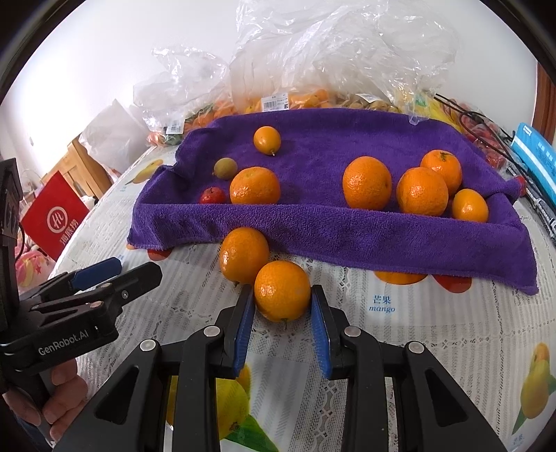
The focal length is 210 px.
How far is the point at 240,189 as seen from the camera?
159 mm

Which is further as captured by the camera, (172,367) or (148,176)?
(148,176)

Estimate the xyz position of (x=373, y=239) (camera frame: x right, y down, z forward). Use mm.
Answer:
(54, 2, 119)

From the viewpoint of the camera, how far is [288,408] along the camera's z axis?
0.086m

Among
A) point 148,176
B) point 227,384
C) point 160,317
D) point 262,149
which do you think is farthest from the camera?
point 148,176

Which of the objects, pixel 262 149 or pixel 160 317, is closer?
pixel 160 317

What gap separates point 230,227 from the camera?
144mm

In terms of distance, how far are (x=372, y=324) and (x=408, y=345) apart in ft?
0.151

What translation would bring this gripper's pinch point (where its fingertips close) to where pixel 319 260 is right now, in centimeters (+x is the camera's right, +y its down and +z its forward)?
(2.4, -2.1, 1.1)

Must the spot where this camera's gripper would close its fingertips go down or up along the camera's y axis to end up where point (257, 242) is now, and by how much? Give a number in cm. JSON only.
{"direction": "up", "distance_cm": 3.3}

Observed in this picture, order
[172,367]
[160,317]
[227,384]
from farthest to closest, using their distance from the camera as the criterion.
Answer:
1. [160,317]
2. [227,384]
3. [172,367]

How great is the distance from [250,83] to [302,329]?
0.341 metres

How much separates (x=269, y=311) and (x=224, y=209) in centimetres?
7.2

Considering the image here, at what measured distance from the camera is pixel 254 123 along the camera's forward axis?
0.904 feet

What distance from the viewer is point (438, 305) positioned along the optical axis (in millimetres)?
106

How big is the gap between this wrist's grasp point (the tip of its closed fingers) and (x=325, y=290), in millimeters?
26

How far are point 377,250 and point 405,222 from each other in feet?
0.081

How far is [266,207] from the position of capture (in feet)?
0.434

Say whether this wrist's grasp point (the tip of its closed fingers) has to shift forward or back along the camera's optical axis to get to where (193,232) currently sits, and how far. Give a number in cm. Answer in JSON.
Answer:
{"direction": "forward", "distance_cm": 3.2}

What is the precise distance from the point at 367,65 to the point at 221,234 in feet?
0.949

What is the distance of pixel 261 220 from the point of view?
5.22 inches

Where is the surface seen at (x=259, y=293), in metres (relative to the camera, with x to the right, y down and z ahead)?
(-0.012, 0.030, 0.111)

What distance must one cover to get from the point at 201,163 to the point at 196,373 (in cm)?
23.4

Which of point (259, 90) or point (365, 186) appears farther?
point (259, 90)

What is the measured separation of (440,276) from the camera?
11.7 centimetres

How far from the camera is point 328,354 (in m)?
0.070

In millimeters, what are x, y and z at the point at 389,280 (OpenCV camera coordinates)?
(70, 28, 126)
